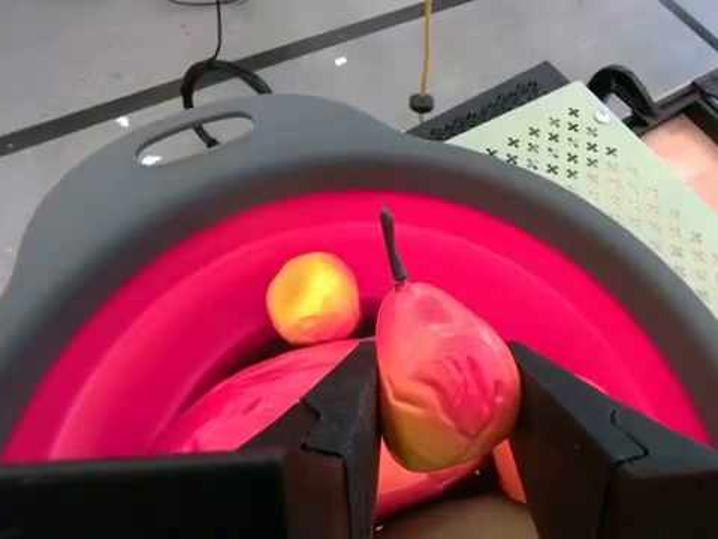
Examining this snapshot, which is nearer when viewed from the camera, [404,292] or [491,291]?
[404,292]

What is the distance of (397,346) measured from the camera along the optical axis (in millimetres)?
87

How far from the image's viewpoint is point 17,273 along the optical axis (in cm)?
12.1

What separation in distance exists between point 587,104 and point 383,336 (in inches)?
9.64

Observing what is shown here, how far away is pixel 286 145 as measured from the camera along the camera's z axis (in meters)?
0.136

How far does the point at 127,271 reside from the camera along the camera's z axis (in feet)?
0.431

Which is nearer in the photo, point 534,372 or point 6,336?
point 534,372

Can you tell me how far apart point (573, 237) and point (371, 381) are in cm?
8.5

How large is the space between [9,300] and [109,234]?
0.084 ft

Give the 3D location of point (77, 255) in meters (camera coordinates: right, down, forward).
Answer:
(-0.069, -0.003, 0.124)

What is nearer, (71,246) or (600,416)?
(600,416)

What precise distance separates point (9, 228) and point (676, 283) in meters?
1.606

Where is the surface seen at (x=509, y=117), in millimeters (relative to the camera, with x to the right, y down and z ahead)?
(83, -83, 260)

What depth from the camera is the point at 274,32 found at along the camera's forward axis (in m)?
1.780

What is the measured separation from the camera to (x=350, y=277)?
15.2cm

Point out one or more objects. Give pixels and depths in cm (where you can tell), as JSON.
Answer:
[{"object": "small orange-yellow fruit", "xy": [314, 297], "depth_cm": 14.4}, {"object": "red-yellow pear", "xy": [439, 373], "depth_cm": 8.2}, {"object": "bigger red fruit", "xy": [268, 412]}]

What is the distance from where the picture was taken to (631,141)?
0.854 ft

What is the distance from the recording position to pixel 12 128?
1.527 meters
